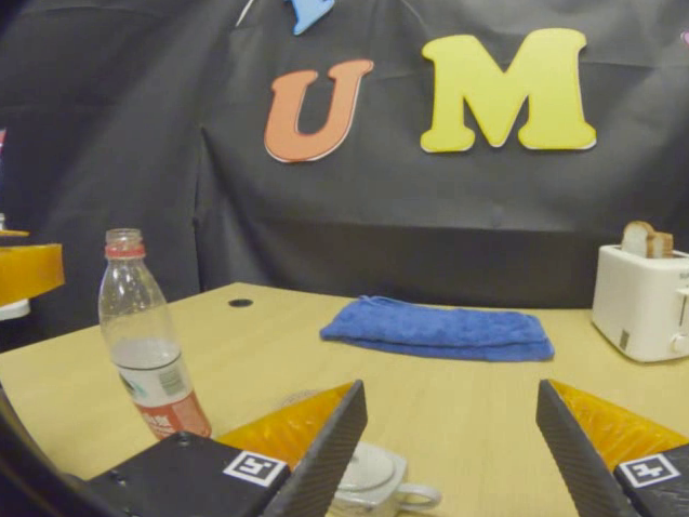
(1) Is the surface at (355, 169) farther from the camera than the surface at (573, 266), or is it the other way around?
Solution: The surface at (355, 169)
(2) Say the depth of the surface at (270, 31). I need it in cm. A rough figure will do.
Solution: About 92 centimetres
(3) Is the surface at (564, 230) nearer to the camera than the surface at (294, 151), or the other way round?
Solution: The surface at (564, 230)
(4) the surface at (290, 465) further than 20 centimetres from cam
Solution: No
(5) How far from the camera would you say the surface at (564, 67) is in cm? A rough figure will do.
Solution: About 46 centimetres
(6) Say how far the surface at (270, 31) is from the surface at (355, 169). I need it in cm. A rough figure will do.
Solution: About 72 centimetres
